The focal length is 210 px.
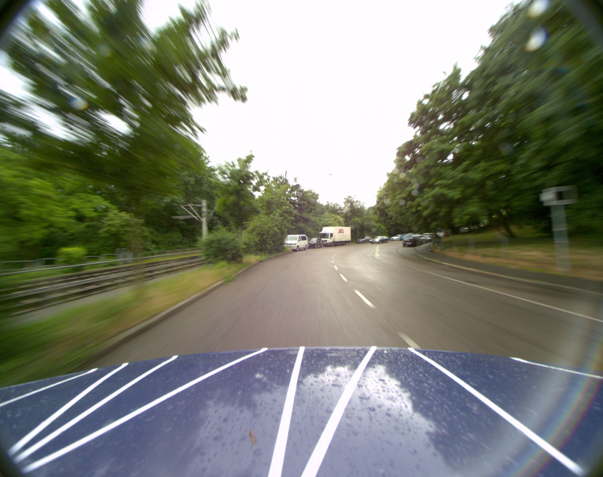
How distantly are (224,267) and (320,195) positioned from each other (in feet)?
172

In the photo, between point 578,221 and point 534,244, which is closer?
point 578,221

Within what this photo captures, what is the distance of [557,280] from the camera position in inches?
283

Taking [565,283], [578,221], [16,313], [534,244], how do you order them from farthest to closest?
[534,244], [578,221], [565,283], [16,313]

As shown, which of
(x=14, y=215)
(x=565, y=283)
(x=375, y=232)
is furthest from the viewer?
(x=375, y=232)

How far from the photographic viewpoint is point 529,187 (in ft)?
36.4

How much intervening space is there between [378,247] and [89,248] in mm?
32429

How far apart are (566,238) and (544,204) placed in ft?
9.10

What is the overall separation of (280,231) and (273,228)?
153 centimetres

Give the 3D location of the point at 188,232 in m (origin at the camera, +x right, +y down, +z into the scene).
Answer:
(-17.72, -1.28, 32.89)

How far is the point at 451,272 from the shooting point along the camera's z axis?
998cm

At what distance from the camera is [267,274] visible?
390 inches

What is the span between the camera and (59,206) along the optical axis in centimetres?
1896

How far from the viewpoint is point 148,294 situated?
594 centimetres

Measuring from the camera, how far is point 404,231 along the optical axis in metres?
64.0

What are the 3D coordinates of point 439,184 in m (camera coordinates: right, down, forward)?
(8.53, -3.48, 13.19)

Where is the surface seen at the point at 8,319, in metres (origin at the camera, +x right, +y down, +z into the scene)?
(-3.47, 0.93, 2.50)

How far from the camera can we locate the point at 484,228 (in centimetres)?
3362

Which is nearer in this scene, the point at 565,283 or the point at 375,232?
the point at 565,283

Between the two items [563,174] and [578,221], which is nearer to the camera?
[563,174]

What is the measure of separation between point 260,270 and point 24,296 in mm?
9180

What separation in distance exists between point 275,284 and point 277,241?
12062 mm

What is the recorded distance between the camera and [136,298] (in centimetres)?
478
